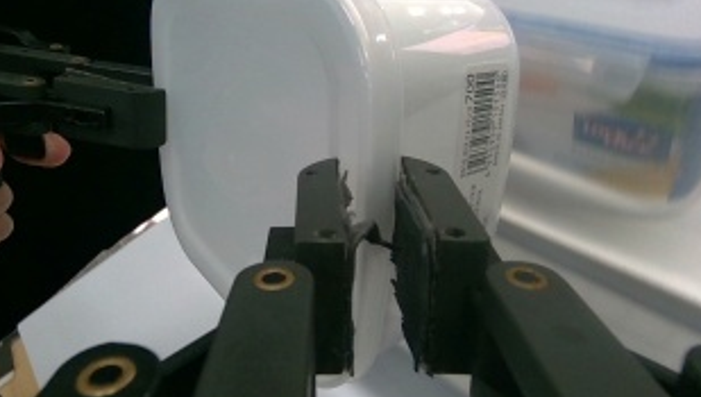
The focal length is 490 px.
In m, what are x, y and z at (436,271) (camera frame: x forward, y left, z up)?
(0.078, -0.013, -0.011)

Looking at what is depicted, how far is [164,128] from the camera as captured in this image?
190mm

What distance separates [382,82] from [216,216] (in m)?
0.116

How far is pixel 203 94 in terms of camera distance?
17.6 centimetres

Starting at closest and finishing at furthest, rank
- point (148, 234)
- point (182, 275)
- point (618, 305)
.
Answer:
point (618, 305), point (182, 275), point (148, 234)

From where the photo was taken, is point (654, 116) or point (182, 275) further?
point (182, 275)

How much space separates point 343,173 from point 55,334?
19.30 inches

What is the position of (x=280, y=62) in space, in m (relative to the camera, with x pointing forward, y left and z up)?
(0.139, 0.020, 0.039)

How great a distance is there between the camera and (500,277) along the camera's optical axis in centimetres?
7.3

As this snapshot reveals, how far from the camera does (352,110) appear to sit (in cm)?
10.8

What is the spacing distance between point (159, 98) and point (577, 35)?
0.479 ft

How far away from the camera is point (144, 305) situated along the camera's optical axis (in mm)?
483

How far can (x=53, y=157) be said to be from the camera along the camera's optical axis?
0.700 feet

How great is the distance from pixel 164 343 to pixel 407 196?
16.27 inches

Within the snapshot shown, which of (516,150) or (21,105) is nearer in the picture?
(21,105)

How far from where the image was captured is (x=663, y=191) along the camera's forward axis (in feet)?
0.554

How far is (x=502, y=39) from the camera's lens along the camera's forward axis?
0.144 metres

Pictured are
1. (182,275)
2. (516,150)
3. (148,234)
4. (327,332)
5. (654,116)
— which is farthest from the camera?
(148,234)

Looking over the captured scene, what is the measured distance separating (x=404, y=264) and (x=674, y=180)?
0.120 metres

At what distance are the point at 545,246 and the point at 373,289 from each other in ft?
0.288

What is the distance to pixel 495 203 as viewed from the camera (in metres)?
0.174

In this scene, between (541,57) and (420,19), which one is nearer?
(420,19)

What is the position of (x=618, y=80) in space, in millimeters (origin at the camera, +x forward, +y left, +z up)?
(147, -79, 35)
